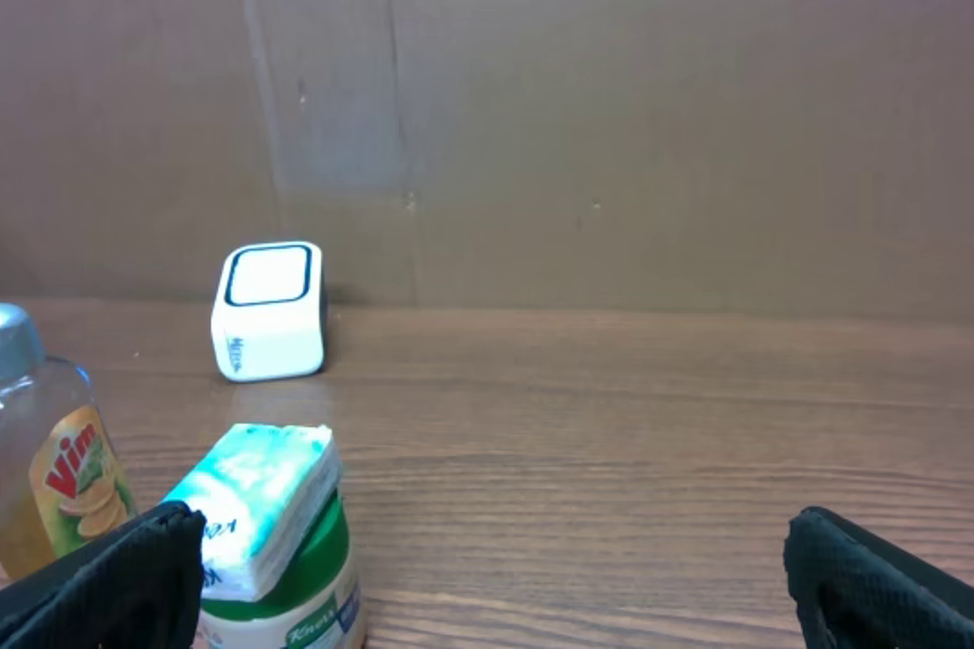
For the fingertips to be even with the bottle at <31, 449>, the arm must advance 0.133 meters.
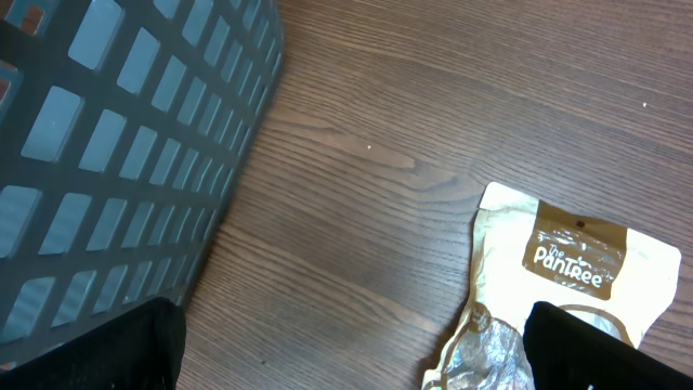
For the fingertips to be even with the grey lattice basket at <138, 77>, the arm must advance 0.086 meters.
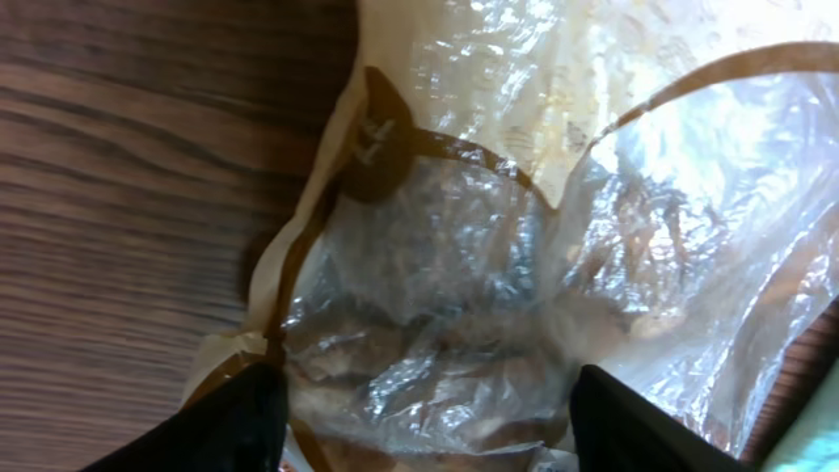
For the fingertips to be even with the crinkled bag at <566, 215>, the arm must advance 0.022 meters.
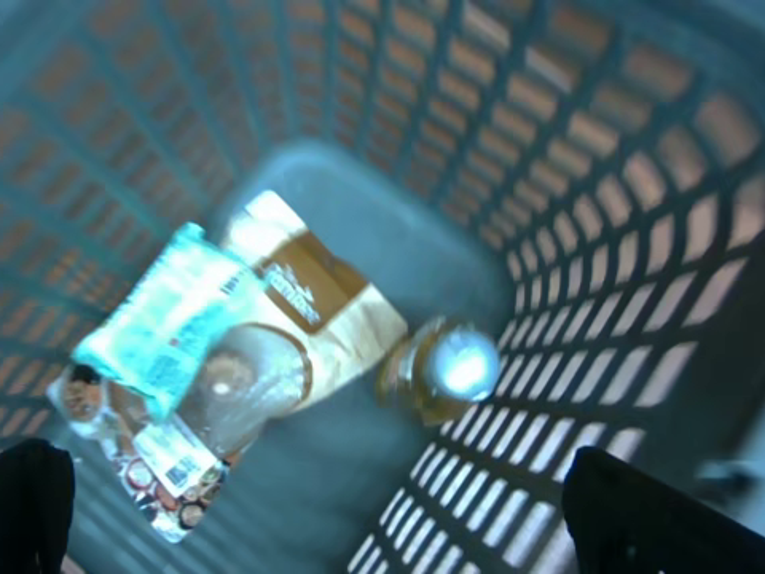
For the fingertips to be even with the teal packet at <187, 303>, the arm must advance 0.243 meters.
